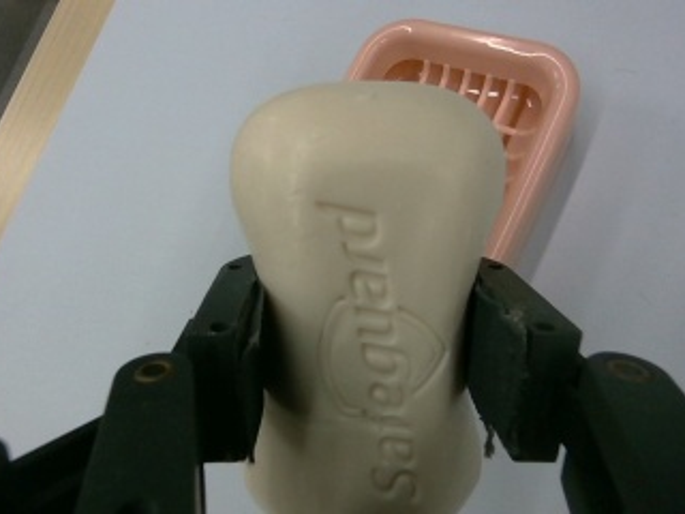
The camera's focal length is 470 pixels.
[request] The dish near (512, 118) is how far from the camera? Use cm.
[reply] Roughly 18.8 centimetres.
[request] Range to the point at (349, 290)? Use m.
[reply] The camera is 0.080 metres from the point at (349, 290).
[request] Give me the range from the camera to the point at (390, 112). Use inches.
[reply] Looks like 3.1 inches.
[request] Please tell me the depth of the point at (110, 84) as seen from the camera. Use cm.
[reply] Estimated at 28.6 centimetres.
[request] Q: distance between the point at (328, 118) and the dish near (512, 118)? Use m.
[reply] Just about 0.135 metres.
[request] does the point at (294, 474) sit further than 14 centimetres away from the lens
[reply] No
